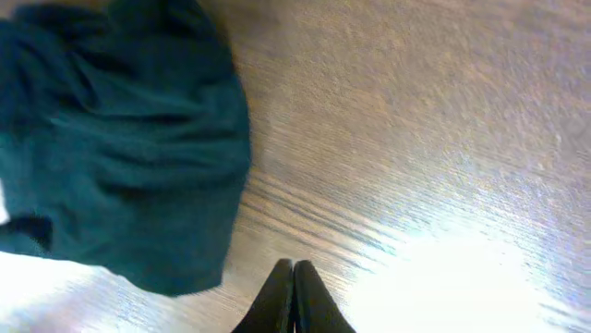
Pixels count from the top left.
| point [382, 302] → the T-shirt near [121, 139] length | 9 inches |
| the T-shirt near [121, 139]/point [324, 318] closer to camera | point [324, 318] |
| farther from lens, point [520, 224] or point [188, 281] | point [188, 281] |
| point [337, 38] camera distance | 7 inches |
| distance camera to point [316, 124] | 8 inches |
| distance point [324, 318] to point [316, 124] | 6 inches |
